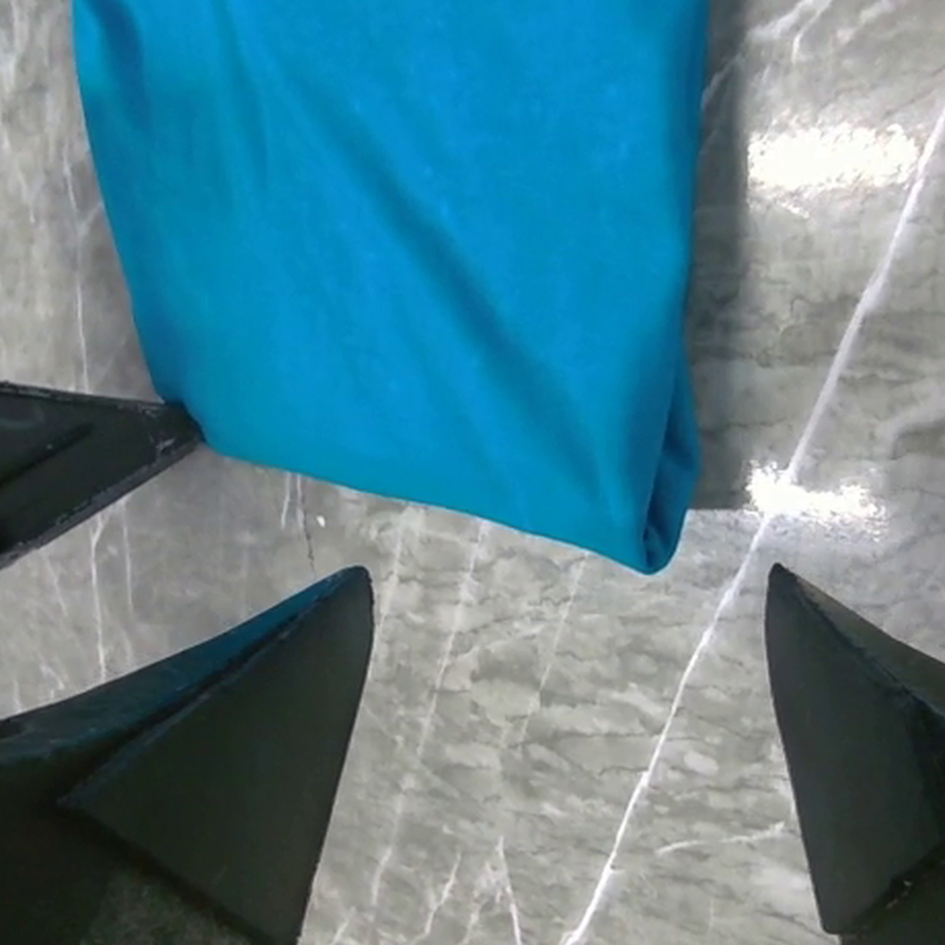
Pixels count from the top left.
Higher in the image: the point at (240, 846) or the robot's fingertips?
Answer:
the robot's fingertips
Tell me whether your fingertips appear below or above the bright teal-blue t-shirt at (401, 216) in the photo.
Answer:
below
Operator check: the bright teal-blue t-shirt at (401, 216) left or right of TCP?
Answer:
left
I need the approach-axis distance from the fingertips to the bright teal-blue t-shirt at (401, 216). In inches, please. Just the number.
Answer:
4.0
